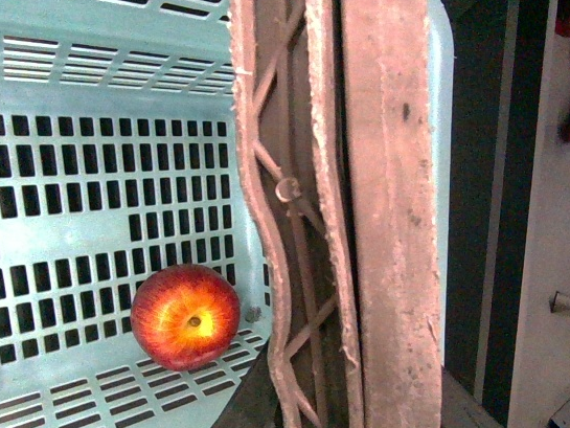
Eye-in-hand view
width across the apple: 8.2 cm
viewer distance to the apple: 30.8 cm
